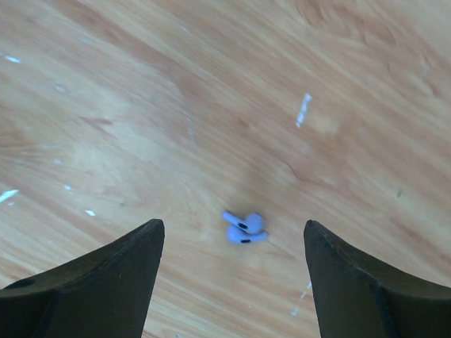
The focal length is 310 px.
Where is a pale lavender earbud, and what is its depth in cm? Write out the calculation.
Location: (235, 234)
Edges: (226, 232), (264, 240)
Size in the image = √((264 − 226)² + (240 − 232)²) = 39 px
Real size ≈ 3.2 cm
Depth = focal length × real size / size in the image = 310 × 3.2 / 39 = 25.4 cm
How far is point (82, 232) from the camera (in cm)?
24.6
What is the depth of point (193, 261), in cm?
25.5
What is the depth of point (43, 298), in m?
0.064
